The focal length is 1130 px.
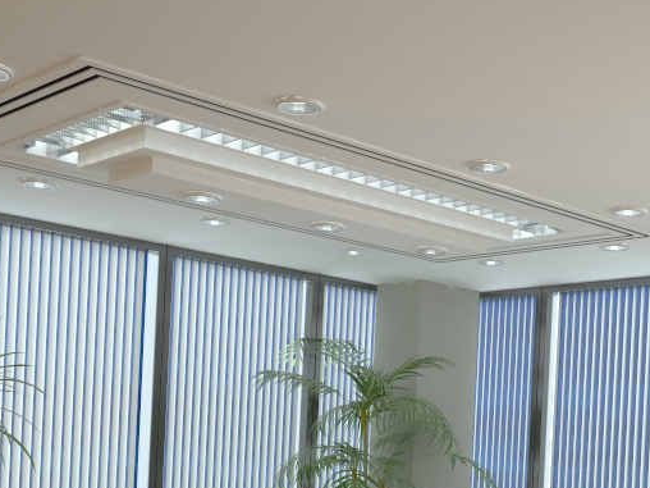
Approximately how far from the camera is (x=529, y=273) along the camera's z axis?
32.1 feet

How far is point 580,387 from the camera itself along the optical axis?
10.1 metres

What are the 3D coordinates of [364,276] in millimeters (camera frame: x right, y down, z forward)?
(358, 294, 10474)

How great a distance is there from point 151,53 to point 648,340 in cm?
594

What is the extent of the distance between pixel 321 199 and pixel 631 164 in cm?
189

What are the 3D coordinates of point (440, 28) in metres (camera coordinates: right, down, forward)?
(0.45, -0.80, 4.52)

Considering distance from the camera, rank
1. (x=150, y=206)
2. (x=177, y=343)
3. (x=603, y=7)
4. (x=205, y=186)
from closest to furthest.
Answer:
(x=603, y=7) → (x=205, y=186) → (x=150, y=206) → (x=177, y=343)

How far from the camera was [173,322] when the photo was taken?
958 cm

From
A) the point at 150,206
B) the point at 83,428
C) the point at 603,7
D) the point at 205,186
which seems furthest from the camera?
the point at 83,428

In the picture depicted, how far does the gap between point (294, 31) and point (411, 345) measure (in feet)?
20.0

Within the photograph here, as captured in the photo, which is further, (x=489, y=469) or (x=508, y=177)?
(x=489, y=469)

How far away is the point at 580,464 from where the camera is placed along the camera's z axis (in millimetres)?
9888

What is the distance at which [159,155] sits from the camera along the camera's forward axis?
20.6 feet

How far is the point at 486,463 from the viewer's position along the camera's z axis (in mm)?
10779

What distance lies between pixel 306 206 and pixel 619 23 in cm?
295

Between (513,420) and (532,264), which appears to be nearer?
(532,264)

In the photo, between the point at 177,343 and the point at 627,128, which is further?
the point at 177,343

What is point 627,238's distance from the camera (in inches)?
317

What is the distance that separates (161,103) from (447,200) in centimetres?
233

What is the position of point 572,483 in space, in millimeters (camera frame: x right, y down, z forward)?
(2235, 2130, 9905)

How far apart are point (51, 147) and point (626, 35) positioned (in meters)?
3.62

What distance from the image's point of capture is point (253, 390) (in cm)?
1006

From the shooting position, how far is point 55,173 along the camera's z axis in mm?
7264
